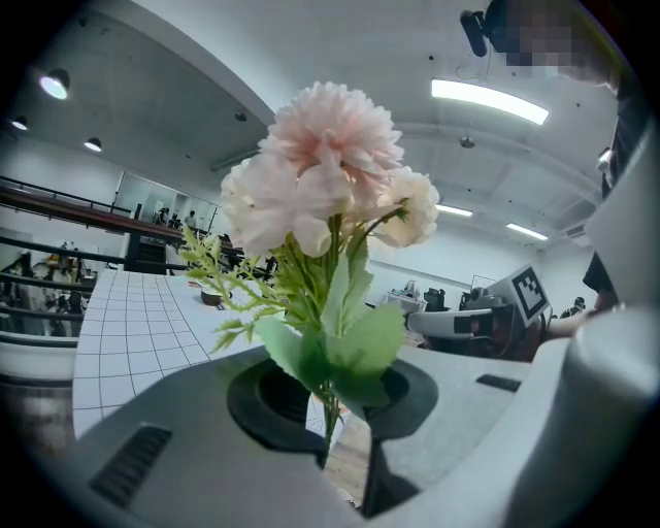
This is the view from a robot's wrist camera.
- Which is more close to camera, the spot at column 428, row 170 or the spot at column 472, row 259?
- The spot at column 428, row 170
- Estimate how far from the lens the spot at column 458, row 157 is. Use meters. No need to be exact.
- Roughly 2.1m
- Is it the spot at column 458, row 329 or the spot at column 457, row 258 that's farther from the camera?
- The spot at column 457, row 258
